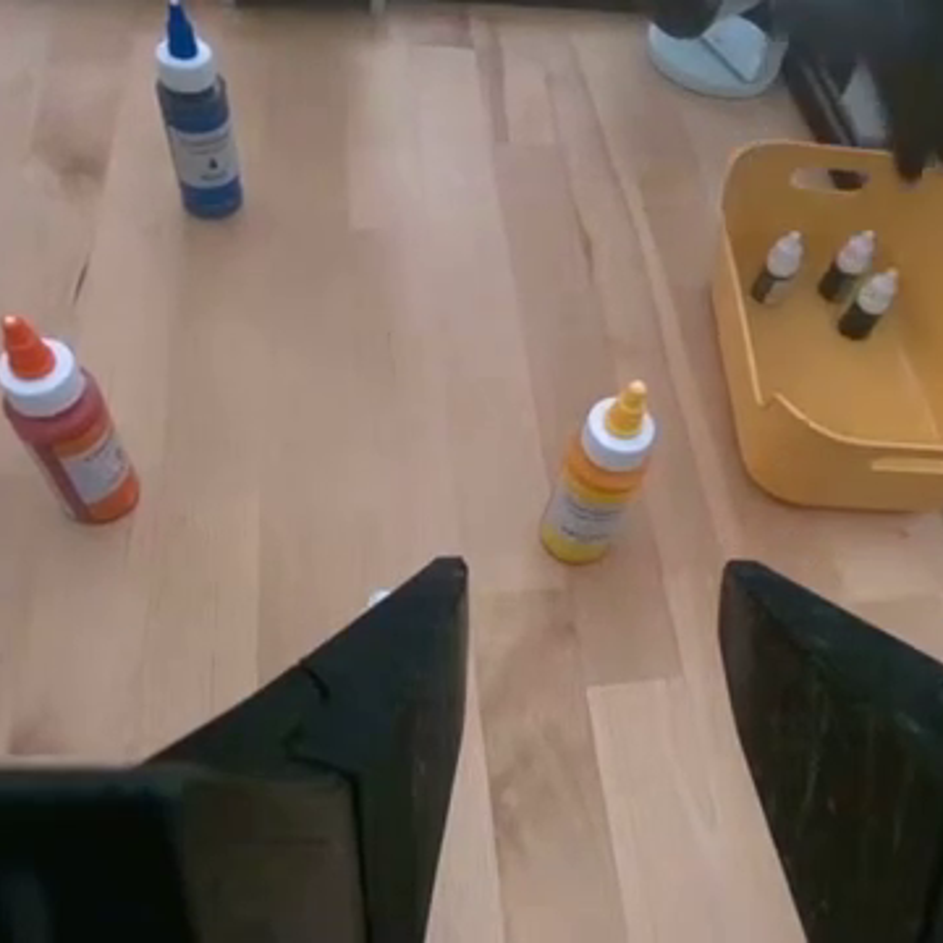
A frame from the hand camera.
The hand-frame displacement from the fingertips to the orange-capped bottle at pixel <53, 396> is 18.2cm to the left, 3.1cm down and 20.7cm forward.
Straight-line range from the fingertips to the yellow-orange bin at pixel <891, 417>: 42.3cm.
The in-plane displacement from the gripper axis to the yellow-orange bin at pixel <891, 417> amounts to 20.2cm to the right and 8.8cm down.
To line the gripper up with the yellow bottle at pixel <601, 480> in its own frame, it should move 2.4cm to the right and 7.2cm down.
